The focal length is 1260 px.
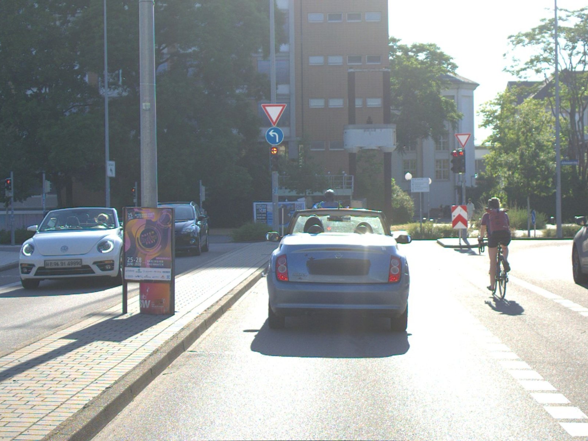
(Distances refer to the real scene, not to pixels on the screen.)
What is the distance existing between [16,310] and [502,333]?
6786 mm

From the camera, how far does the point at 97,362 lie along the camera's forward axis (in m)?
10.6

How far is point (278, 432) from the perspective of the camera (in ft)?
27.1

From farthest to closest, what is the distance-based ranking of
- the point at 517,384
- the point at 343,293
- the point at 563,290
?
the point at 563,290, the point at 343,293, the point at 517,384

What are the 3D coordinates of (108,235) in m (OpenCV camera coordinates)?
(-3.33, 0.27, 22.57)

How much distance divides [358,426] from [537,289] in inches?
541

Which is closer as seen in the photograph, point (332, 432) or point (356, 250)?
point (332, 432)

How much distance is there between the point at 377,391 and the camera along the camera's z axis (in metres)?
10.3

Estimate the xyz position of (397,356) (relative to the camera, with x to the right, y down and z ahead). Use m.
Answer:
(1.01, 1.33, 12.33)

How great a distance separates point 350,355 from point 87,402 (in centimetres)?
424

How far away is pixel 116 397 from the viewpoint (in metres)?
8.79

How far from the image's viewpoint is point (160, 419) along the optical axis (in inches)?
341

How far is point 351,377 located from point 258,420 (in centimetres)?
250

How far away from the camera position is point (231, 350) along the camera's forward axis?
12606 millimetres

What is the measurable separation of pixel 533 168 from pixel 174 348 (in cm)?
5648

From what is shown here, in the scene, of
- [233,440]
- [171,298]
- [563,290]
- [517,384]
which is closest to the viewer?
[233,440]

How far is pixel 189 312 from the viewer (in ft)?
49.9

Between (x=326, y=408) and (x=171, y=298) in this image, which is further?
(x=171, y=298)

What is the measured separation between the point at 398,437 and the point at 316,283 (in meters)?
5.87

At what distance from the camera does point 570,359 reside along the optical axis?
12.4 metres

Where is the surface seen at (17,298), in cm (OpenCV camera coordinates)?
(-433, 122, 1976)

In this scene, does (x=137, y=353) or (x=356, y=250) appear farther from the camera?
(x=356, y=250)

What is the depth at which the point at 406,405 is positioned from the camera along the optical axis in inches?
368
